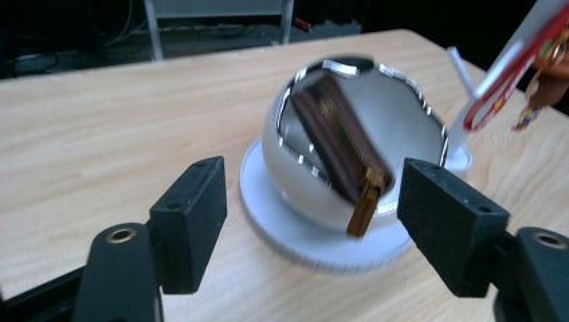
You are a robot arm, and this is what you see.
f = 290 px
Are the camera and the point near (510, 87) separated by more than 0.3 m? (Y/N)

N.

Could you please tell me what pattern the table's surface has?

It has a light wood-grain pattern.

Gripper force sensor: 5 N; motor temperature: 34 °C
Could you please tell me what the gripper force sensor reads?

5 N

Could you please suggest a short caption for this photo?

Robot gripper above a tabletop bowl

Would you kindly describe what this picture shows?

Two black gripper fingers face a pale, shiny-rimmed bowl on a white plate, with a long dark brown object resting in the bowl, all on a light wooden table.

